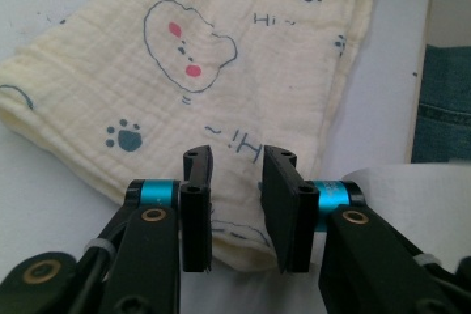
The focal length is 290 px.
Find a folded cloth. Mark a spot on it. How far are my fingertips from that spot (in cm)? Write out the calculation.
Where the fingertips would meet: pixel (233, 175), depth ~ 11.4 cm
Folded cloth: pixel (194, 98), depth ~ 14.1 cm
Ahead = object depth - fingertip depth = 14.1 - 11.4 = 2.7 cm
Right of the fingertips ~ -1.7 cm
Down from the fingertips ~ -3.6 cm
Total distance = sqrt(ahead**2 + right**2 + down**2) = sqrt(2.7**2 + (-1.7)**2 + (-3.6)**2) = 4.8 cm
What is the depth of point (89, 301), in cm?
5.3
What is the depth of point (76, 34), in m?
0.132
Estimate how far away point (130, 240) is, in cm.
6.1
